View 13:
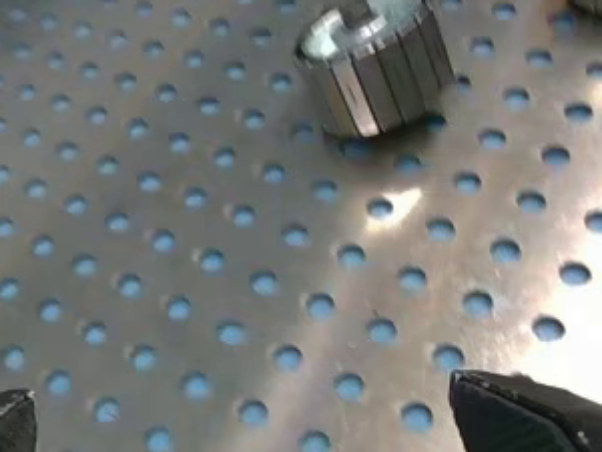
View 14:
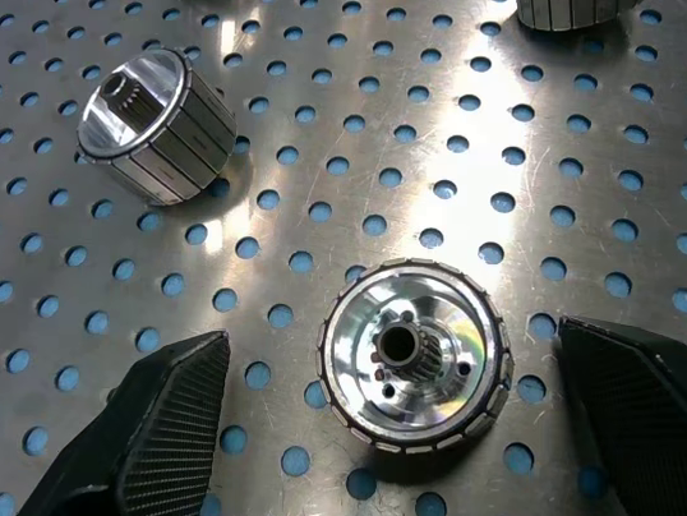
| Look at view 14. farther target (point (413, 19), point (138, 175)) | point (413, 19) |
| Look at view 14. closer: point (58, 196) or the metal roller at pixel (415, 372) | the metal roller at pixel (415, 372) |
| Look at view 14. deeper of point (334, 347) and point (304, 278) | point (304, 278) |
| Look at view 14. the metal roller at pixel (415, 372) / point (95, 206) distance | 11.2 cm |
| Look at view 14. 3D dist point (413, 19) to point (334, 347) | 11.6 cm |
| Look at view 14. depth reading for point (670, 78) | 14.0 cm |
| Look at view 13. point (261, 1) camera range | 26.2 cm |
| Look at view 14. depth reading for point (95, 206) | 15.0 cm |
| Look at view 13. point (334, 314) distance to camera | 19.1 cm |
